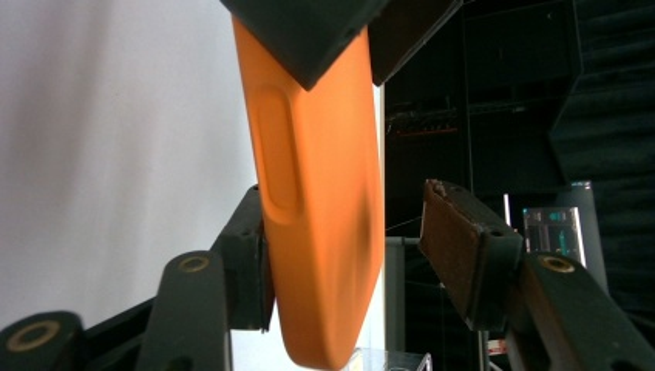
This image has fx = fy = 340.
**Question:** Looking at this photo, what's the depth of the point at column 439, row 322 (millimetres)? Format: JSON
**Answer:** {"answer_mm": 1719}

**Question:** Estimate the distance between the camera and the point at column 394, row 203. Answer in millimetres. Format: JSON
**Answer:** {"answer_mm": 1866}

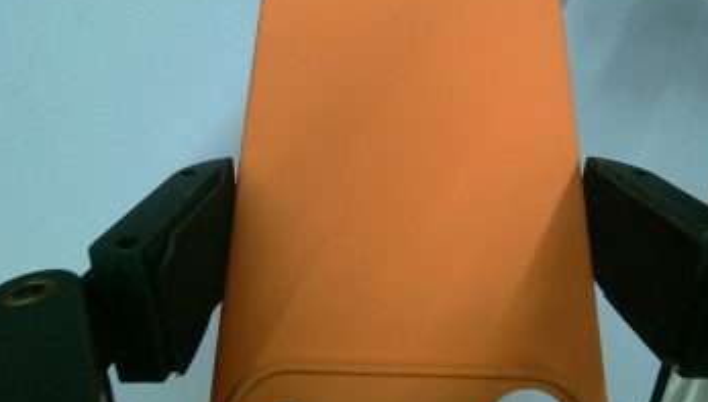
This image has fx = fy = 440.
**Question:** Looking at this photo, what's the depth of the point at column 517, row 309 (millimetres)? Format: JSON
**Answer:** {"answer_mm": 83}

**Question:** Estimate the distance between the camera and the point at column 507, row 160. Answer in millimetres. Format: JSON
**Answer:** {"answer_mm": 87}

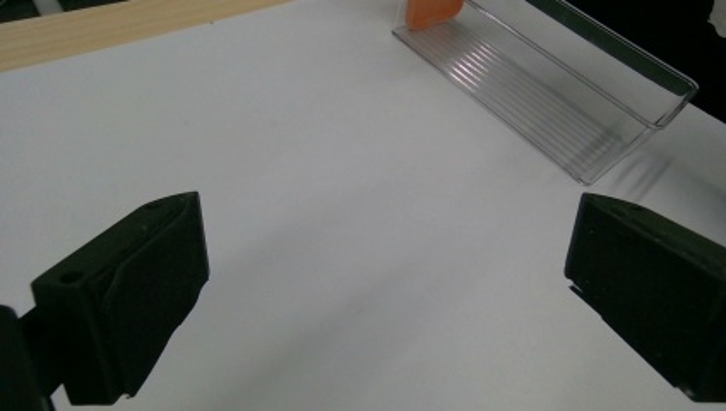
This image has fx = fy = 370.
**Question:** Looking at this photo, what's the depth of the point at column 307, row 365 (millimetres)? Format: JSON
**Answer:** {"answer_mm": 202}

**Question:** Estimate the distance between the camera and the point at column 247, row 220. Answer in millimetres. Format: JSON
**Answer:** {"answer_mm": 244}

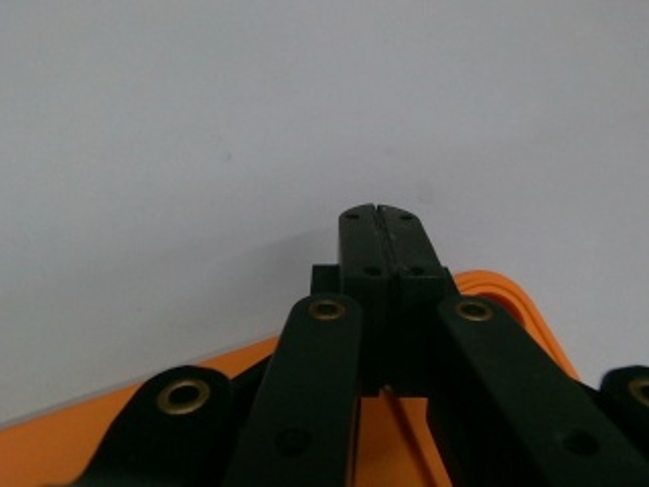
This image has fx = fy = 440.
**Question:** Looking at this photo, what's the depth of the point at column 284, row 248 (millimetres)? Format: JSON
**Answer:** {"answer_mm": 130}

**Question:** Estimate the distance between the camera and the point at column 560, row 256. Answer in millimetres. Format: JSON
**Answer:** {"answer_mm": 137}

